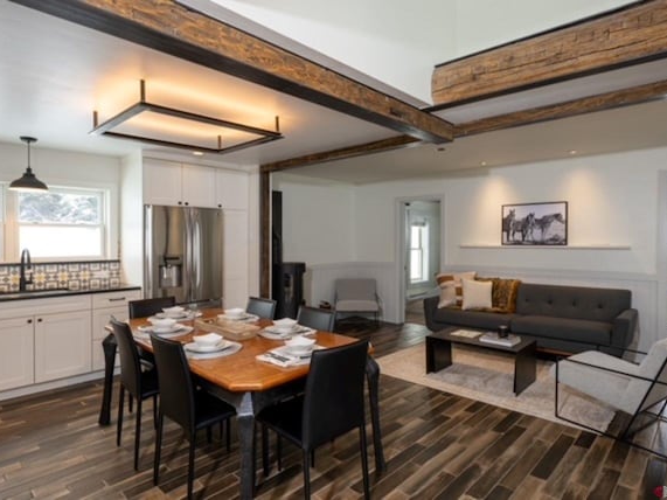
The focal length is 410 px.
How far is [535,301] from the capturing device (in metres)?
5.17

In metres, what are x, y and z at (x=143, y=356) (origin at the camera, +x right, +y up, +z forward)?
(-1.45, -0.81, 3.17)

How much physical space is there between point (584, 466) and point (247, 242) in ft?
13.7

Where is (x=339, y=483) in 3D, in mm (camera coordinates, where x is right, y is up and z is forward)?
(36, -1384, 2426)

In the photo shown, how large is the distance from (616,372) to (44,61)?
4131mm

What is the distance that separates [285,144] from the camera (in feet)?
14.0

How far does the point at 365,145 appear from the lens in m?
4.21

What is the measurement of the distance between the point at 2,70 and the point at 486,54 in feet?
9.79

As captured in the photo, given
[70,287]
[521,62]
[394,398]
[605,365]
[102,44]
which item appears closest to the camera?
[102,44]

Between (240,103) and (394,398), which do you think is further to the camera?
(394,398)

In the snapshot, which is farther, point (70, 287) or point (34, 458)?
point (70, 287)

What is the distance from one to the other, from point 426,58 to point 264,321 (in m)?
2.37

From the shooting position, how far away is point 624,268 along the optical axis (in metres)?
4.84

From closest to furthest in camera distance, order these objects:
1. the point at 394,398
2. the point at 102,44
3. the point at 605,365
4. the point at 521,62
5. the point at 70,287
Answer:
1. the point at 102,44
2. the point at 521,62
3. the point at 605,365
4. the point at 394,398
5. the point at 70,287

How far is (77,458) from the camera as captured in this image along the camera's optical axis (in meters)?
2.75

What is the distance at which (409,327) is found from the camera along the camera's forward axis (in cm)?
663

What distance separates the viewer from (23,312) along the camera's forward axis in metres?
3.83

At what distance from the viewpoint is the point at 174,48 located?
1.85 meters

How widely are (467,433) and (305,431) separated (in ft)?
5.16

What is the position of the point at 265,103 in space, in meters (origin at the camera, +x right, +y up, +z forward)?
(-0.49, 1.06, 2.98)

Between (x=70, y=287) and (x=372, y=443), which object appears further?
(x=70, y=287)

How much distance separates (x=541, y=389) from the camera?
380 centimetres

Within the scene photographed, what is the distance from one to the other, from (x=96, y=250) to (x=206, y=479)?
11.2 ft
